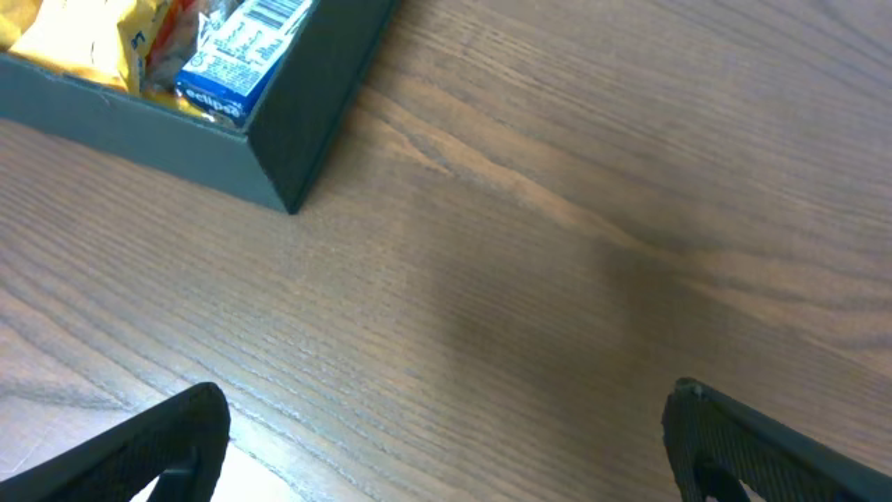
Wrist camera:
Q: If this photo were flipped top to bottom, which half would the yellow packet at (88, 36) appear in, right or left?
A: left
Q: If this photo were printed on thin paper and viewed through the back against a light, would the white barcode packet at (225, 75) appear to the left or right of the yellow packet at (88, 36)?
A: left
